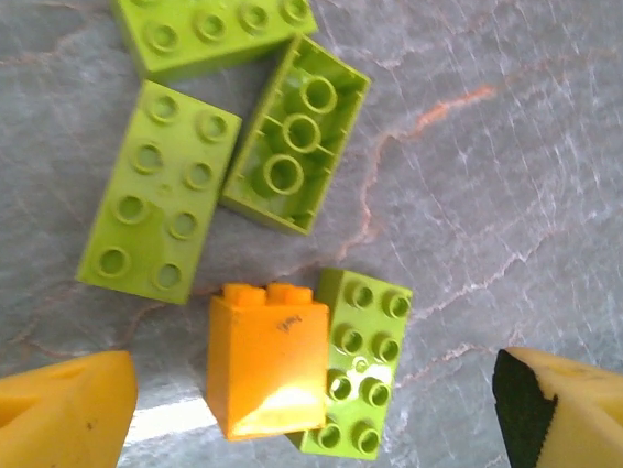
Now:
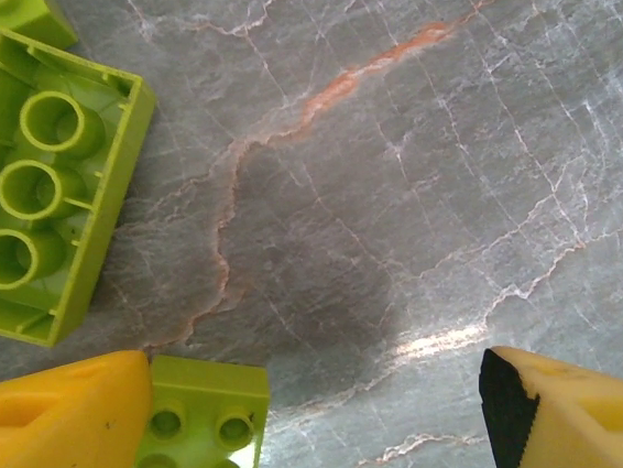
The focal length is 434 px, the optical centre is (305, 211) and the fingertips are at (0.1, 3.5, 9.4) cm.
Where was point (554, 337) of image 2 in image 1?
[537, 288]
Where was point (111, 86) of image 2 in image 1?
[348, 81]
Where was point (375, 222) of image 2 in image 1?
[451, 200]
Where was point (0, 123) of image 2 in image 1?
[288, 90]
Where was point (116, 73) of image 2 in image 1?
[357, 74]
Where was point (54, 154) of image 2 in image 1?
[318, 115]
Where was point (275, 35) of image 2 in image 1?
[406, 73]
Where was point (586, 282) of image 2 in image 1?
[553, 256]
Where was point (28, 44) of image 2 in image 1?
[314, 45]
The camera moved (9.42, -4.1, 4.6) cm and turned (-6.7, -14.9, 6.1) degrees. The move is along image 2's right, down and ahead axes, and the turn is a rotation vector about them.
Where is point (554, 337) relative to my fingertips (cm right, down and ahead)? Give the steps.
In image 1: (537, 288)
Lens distortion: small
With the camera's turn undone = (537, 288) rotated by (6.7, 14.9, -6.1) degrees = (712, 210)
Shift in x = 712 - 554 = 158 px
Pixels from centre = 712 - 305 = 407 px
Depth = (focal length * move right - pixels from centre * move ahead) / shift = (434 * 9.42 - 407 * 4.6) / 158 = (4088.28 - 1872.2) / 158 = 2216.08 / 158 = 14.0 cm
Right of the camera = (x - centre x) * depth / focal length = (554 - 305) * 14.0 / 434 = 8.0 cm
Down from the camera = (y - centre y) * depth / focal length = (337 - 211) * 14.0 / 434 = 4.1 cm
Offset = (right, down, depth) - fingertips = (8.0, 4.1, 14.0) - (0.1, 3.5, 9.4) = (7.9, 0.6, 4.6) cm
Between the fingers? no
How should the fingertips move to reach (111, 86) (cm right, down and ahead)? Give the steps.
In image 1: (348, 81)
Lens distortion: small
With the camera's turn undone = (348, 81) rotated by (6.7, 14.9, -6.1) degrees = (454, 3)
Shift in x = 454 - 111 = 343 px
Pixels from centre = 454 - 305 = 149 px
Depth = (focal length * move right - pixels from centre * move ahead) / shift = (434 * 9.42 - 149 * 4.6) / 343 = (4088.28 - 685.4) / 343 = 3402.88 / 343 = 9.9 cm
Right of the camera = (x - centre x) * depth / focal length = (111 - 305) * 9.9 / 434 = -4.4 cm
Down from the camera = (y - centre y) * depth / focal length = (86 - 211) * 9.9 / 434 = -2.9 cm
Offset = (right, down, depth) - fingertips = (-4.4, -2.9, 9.9) - (0.1, 3.5, 9.4) = (-4.5, -6.4, 0.5) cm
Between the fingers? no
